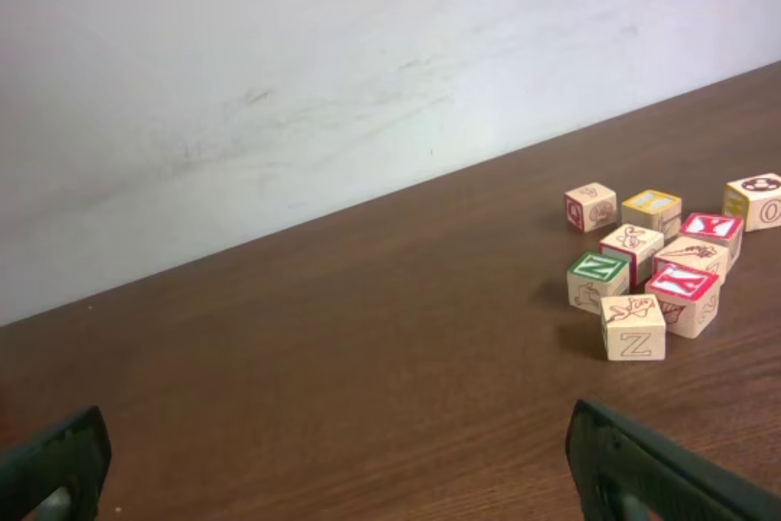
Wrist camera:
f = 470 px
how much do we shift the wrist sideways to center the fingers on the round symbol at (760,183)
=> About 313 millimetres right.
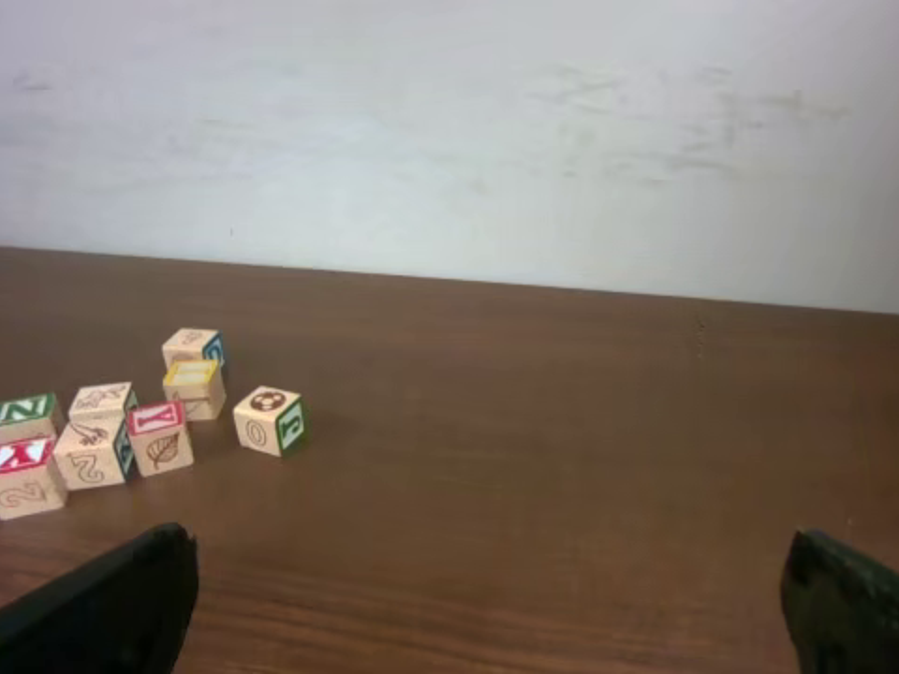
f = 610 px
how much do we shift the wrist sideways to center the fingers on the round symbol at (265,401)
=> About 144 millimetres left.
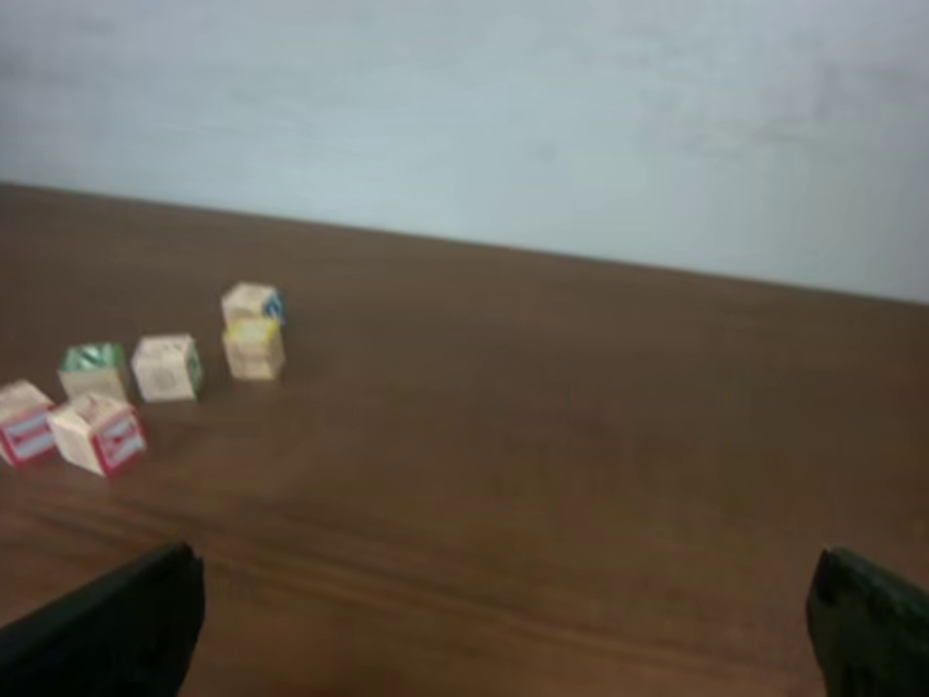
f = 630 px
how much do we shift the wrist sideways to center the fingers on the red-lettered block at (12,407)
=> About 271 millimetres left.
